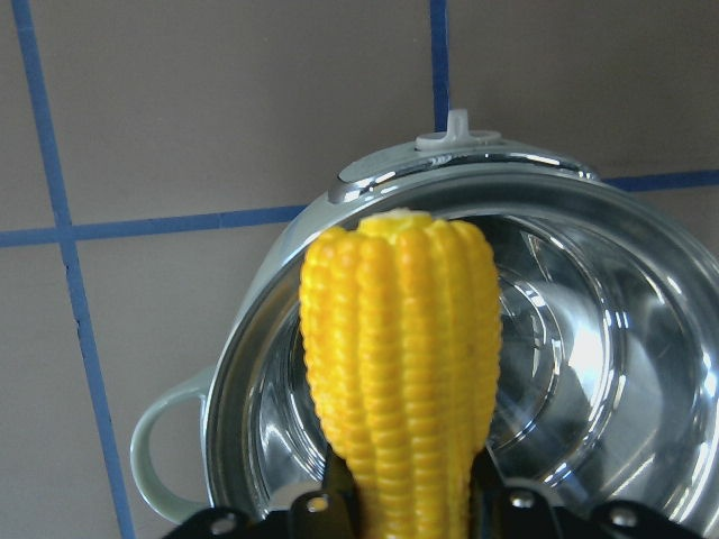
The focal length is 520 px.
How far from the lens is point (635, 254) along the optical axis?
0.719 ft

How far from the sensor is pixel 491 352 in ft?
0.438

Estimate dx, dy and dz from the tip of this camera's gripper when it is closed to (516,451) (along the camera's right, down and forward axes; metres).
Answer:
(0.081, 0.054, 0.157)

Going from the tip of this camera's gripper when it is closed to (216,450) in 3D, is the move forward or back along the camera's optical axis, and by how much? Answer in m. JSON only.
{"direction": "forward", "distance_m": 0.053}

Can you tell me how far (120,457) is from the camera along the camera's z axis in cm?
36.3

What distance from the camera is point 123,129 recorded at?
31.6 centimetres

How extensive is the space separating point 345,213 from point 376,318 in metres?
0.089

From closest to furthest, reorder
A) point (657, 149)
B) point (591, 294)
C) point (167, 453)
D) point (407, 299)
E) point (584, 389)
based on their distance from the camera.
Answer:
point (407, 299) < point (591, 294) < point (584, 389) < point (657, 149) < point (167, 453)

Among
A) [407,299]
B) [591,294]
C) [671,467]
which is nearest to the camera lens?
[407,299]

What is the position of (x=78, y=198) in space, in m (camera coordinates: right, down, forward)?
(-0.179, -0.044, 0.324)

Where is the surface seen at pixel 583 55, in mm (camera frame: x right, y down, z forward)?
(133, -130, 315)

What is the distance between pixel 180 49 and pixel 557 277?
25.7 cm

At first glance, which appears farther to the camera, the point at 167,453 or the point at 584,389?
the point at 167,453

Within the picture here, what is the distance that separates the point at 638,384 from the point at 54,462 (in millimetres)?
381

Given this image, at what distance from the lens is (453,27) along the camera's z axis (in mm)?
309

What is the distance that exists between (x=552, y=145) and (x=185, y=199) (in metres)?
0.232

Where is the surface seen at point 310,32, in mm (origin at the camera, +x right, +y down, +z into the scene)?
(-32, -140, 307)

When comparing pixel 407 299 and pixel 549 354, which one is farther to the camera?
pixel 549 354

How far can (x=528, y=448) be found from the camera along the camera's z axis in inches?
12.44

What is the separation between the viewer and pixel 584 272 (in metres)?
0.279

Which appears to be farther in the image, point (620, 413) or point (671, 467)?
point (620, 413)

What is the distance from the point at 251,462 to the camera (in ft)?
0.740

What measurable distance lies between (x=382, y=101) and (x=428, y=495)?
0.246 metres

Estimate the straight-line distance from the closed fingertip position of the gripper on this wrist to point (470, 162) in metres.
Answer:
0.115

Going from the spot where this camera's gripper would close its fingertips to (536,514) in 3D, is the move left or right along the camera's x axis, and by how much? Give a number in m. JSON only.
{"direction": "right", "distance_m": 0.024}

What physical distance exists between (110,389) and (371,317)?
0.299 meters

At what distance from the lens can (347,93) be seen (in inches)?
12.41
